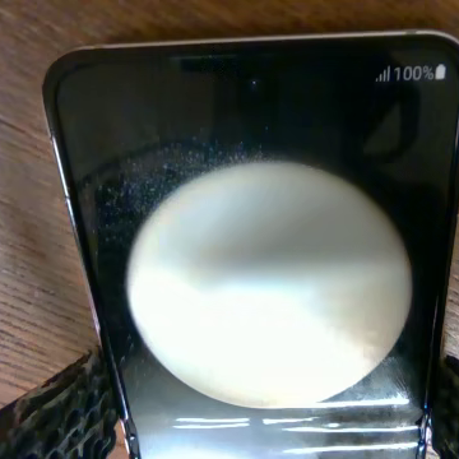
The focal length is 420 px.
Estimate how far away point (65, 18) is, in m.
0.073
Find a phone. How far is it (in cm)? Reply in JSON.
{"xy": [342, 103], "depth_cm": 6.7}
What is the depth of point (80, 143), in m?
0.070
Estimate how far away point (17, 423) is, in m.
0.062
